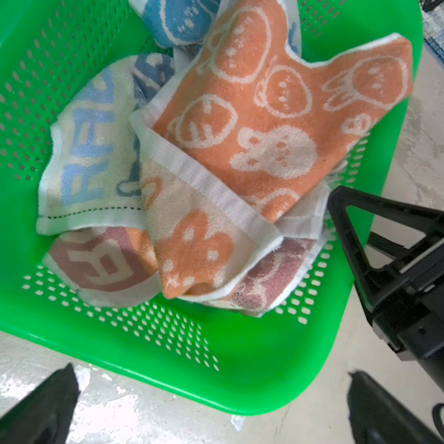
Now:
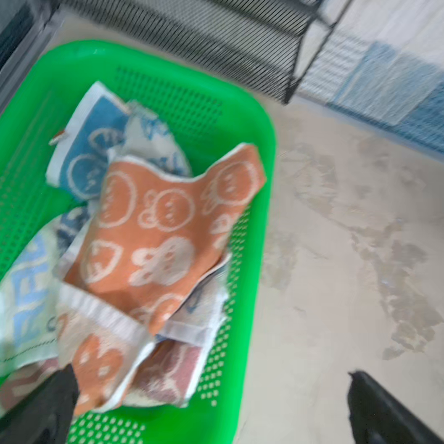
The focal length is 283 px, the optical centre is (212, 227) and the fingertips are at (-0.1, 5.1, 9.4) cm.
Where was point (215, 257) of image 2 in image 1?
[336, 161]
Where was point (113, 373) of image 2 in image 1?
[224, 260]
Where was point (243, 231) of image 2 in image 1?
[363, 145]
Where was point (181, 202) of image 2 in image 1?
[297, 88]
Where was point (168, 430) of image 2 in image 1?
[235, 336]
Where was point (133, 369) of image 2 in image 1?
[255, 261]
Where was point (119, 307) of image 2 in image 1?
[229, 186]
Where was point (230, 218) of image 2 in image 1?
[370, 121]
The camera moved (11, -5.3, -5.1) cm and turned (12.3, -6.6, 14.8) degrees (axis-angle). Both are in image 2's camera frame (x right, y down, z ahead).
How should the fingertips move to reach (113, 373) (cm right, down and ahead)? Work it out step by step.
In image 1: (224, 260)
Lens distortion: small
Corrected for the turn = (224, 260) rotated by (-12.3, 6.6, -14.8) degrees = (275, 316)
Parallax in x = 275 − 113 = 162 px
Pixels from centre = 275 − 212 = 63 px
Depth = (focal length × move right − pixels from centre × move ahead) ÷ parallax = (283 × 11 − 63 × (-5.1)) ÷ 162 = (3113 − (-321.3)) ÷ 162 = 3434.3 ÷ 162 = 21.2 cm
Right of the camera ≈ -7.4 cm
Down from the camera ≈ 10.2 cm
Offset = (right, down, depth) − fingertips = (-7.4, 10.2, 21.2) − (-0.1, 5.1, 9.4) = (-7.3, 5.1, 11.8) cm
Would the fingertips close on that exact spot? no
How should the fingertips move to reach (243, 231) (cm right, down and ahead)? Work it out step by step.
In image 1: (363, 145)
Lens distortion: small
Corrected for the turn = (363, 145) rotated by (-12.3, 6.6, -14.8) degrees = (379, 164)
Parallax in x = 379 − 243 = 136 px
Pixels from centre = 379 − 212 = 167 px
Depth = (focal length × move right − pixels from centre × move ahead) ÷ parallax = (283 × 11 − 167 × (-5.1)) ÷ 136 = (3113 − (-851.7)) ÷ 136 = 3964.7 ÷ 136 = 29.2 cm
Right of the camera = (x − centre x) × depth ÷ focal length = (243 − 212) × 29.2 ÷ 283 = 3.2 cm
Down from the camera = (y − centre y) × depth ÷ focal length = (231 − 227) × 29.2 ÷ 283 = 0.4 cm
Offset = (right, down, depth) − fingertips = (3.2, 0.4, 29.2) − (-0.1, 5.1, 9.4) = (3.3, -4.7, 19.8) cm
Would the fingertips close on that exact spot? no
